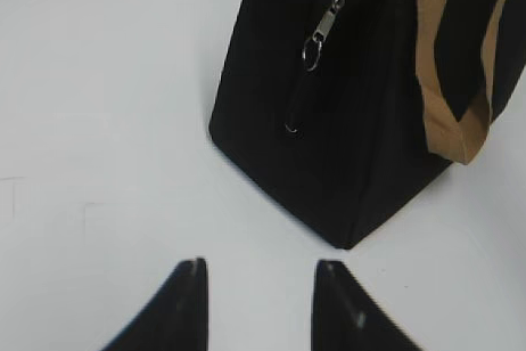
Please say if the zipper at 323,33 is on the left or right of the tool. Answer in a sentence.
To center on the zipper at 323,33, the arm must translate right.
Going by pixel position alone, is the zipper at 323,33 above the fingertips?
Yes.
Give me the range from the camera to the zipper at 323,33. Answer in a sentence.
The range from the camera to the zipper at 323,33 is 314 mm.
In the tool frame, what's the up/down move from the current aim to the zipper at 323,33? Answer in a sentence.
Viewed through the wrist-mounted camera, the zipper at 323,33 is displaced vertically from the gripper's boresight by 25 mm up.
